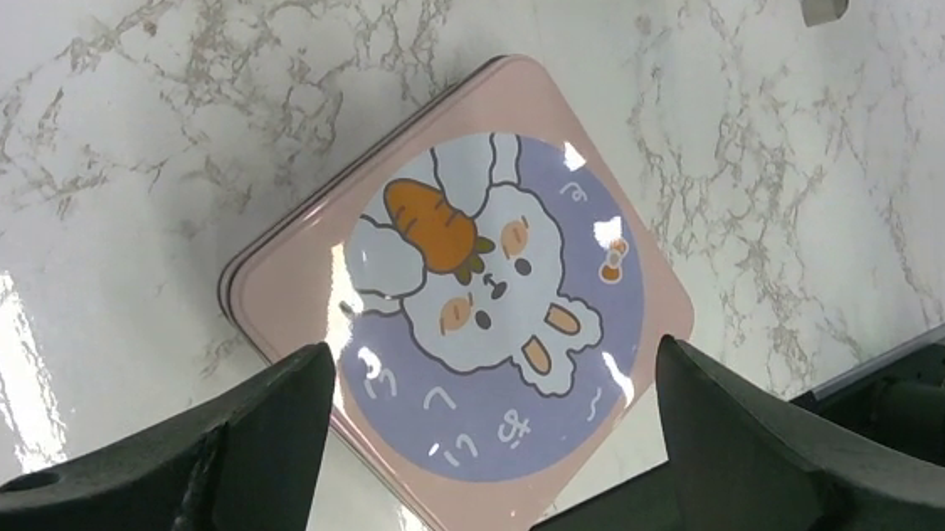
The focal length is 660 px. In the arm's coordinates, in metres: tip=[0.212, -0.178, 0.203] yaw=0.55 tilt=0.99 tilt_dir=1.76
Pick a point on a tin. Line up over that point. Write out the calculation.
Tin: pixel (473, 296)
Spot straight below the gripper: (338, 326)
Offset right in the picture ≈ 0.061 m
Offset up in the picture ≈ 0.010 m
Picture right, in the arm's axes = (cos(yaw), sin(yaw)) = (cos(0.55), sin(0.55)) = (0.853, 0.523)
Picture up, in the arm's axes = (-sin(yaw), cos(yaw)) = (-0.523, 0.853)
Move = offset right × picture right + offset up × picture up = 0.061 × (0.853, 0.523) + 0.010 × (-0.523, 0.853) = (0.047, 0.040) m
New position = tip + move = (0.212, -0.178) + (0.047, 0.040) = (0.259, -0.138) m
Distance to move = √(0.047² + 0.040²) = 0.062 m
Lined up before the move (within 0.02 m)? 0.062 ≥ 0.02, so no
